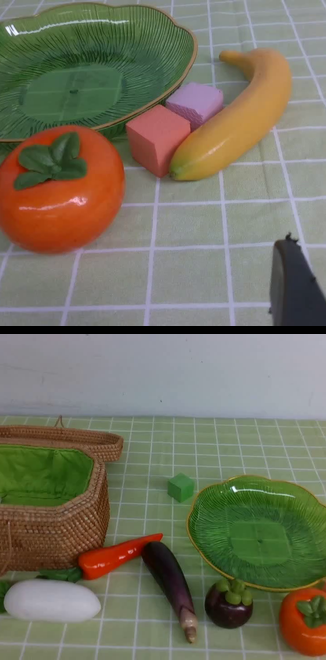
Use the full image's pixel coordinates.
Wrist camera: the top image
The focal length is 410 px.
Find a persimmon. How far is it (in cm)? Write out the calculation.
Location: (57, 189)
Opposite edges: (7, 235), (112, 144)
Size in pixels = sqrt((112 - 7)^2 + (235 - 144)^2) = 139 px
Physical size ≈ 8.3 cm
Depth = focal length * physical size / size in pixels = 410 * 8.3 / 139 = 24.5 cm
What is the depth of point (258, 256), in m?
0.251
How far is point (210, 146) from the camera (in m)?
0.289
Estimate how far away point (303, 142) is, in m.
0.323
